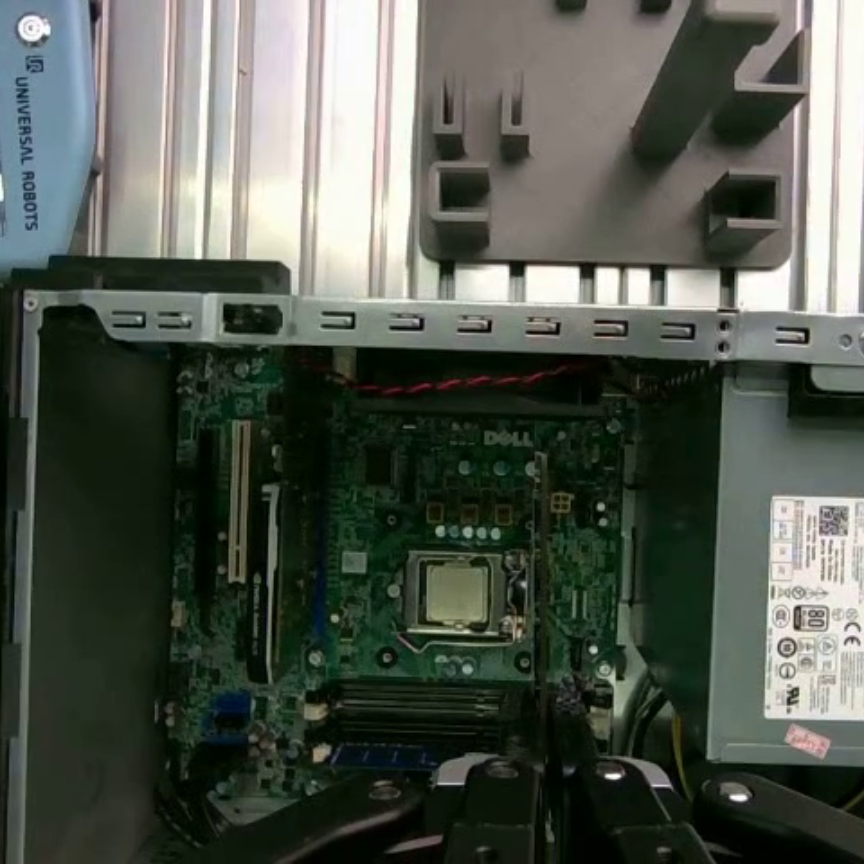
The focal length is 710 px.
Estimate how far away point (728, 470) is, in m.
0.246
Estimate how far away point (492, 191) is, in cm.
39.5
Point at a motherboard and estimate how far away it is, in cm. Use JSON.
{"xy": [364, 540], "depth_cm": 38.8}
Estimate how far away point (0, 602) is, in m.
0.234
